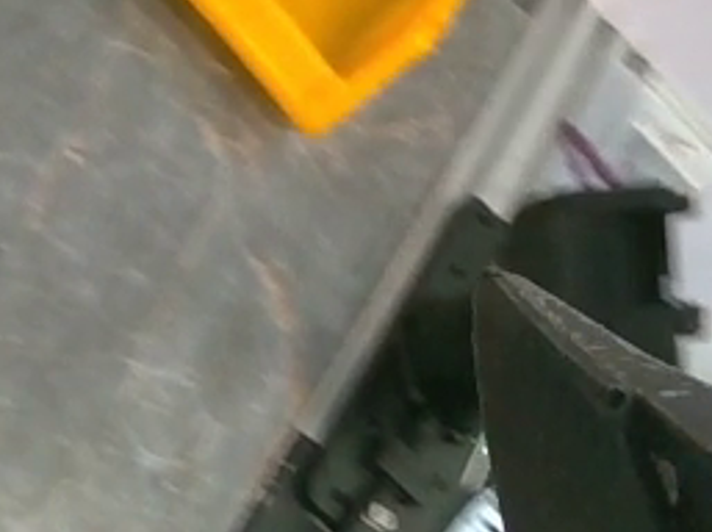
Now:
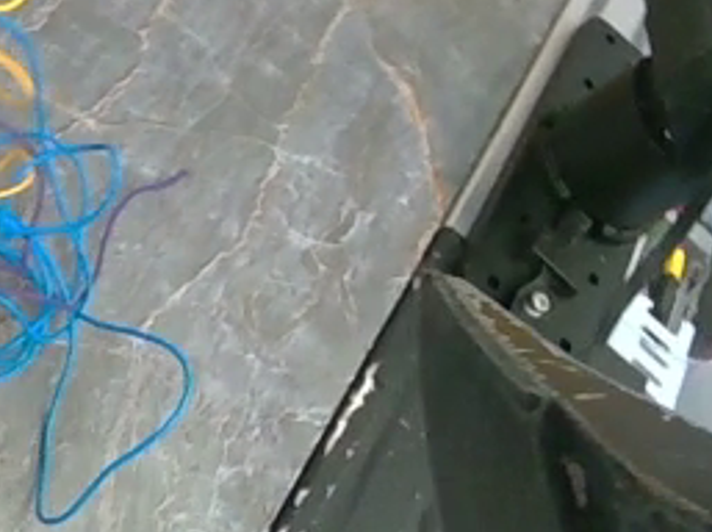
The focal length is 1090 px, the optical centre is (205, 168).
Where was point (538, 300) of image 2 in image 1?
[379, 514]
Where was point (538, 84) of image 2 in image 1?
[406, 271]
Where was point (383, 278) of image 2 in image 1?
[231, 494]
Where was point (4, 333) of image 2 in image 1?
out of view
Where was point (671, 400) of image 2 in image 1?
out of view
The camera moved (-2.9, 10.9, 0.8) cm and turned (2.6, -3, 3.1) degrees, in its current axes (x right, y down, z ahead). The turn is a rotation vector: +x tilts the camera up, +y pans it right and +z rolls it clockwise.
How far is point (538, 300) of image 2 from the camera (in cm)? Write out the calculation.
Match in image 1: (379, 514)
Lens distortion: small
Without the rotation = (379, 514) rotated by (-2.6, 3, -3.1) degrees = (462, 561)
Parallax in y = 561 - 300 = 261 px
Pixels from centre = 561 - 168 = 393 px
Depth = (focal length × move down - pixels from centre × move ahead) / parallax = (1090 × 10.9 - 393 × 0.8) / 261 = (11881 - 314.4) / 261 = 11566.6 / 261 = 44.3 cm
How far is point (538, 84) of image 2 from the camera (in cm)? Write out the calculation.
Match in image 1: (406, 271)
Lens distortion: small
Without the rotation = (406, 271) rotated by (-2.6, 3, -3.1) degrees = (474, 310)
Parallax in y = 310 - 84 = 226 px
Pixels from centre = 310 - 168 = 142 px
Depth = (focal length × move down - pixels from centre × move ahead) / parallax = (1090 × 10.9 - 142 × 0.8) / 226 = (11881 - 113.6) / 226 = 11767.4 / 226 = 52.1 cm
